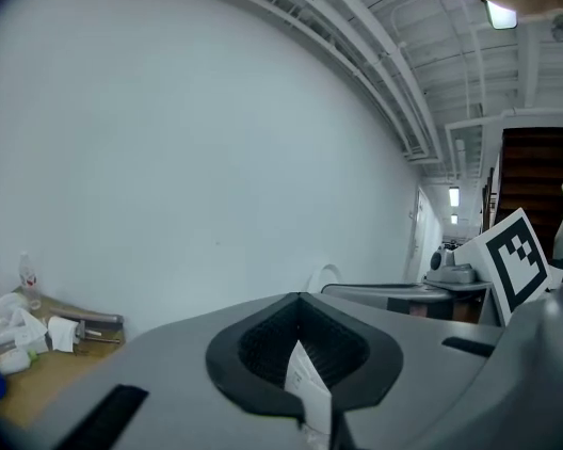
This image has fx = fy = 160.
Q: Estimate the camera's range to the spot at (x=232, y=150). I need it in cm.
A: 69.9 cm
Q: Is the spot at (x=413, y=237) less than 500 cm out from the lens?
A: Yes
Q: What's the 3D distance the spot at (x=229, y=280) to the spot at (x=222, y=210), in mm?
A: 338 mm
